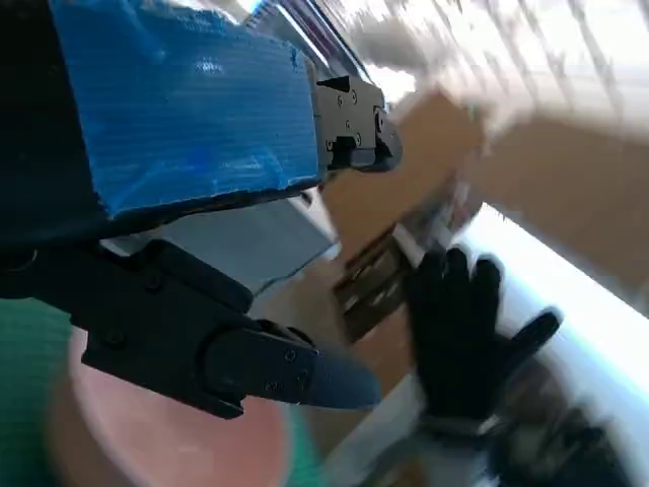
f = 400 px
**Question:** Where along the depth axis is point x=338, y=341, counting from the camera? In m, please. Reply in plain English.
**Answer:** It's 2.86 metres away.

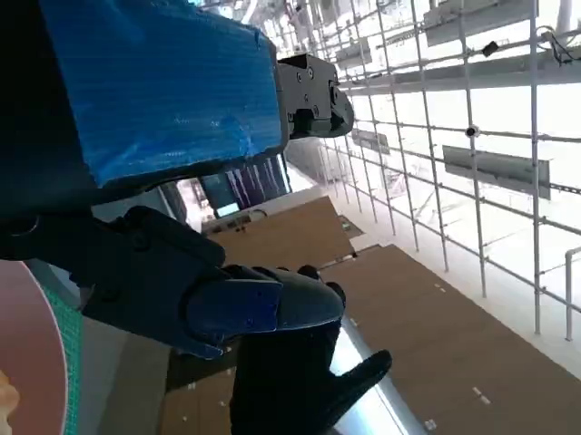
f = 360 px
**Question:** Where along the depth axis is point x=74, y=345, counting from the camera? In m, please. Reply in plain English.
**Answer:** It's 0.49 metres away.

